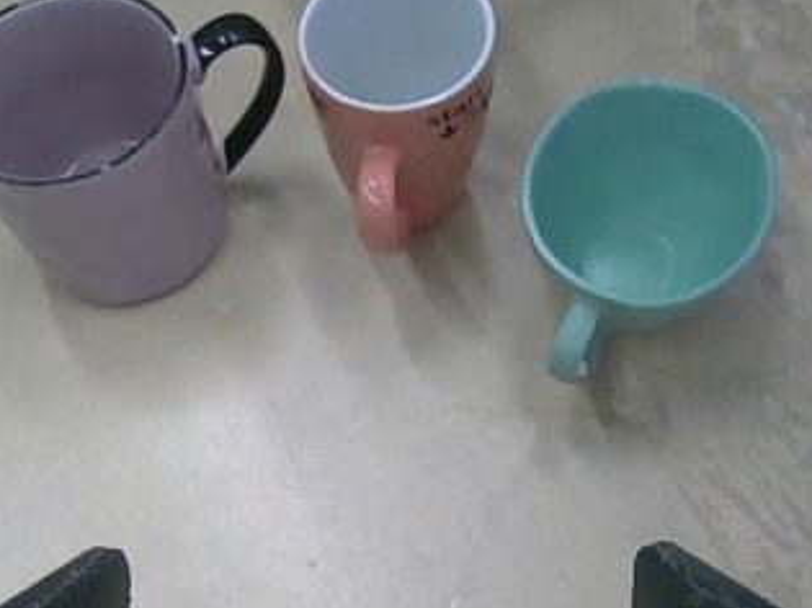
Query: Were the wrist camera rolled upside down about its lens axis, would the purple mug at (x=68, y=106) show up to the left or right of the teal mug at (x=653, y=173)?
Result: Right
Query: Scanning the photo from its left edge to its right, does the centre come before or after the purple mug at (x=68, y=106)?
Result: After
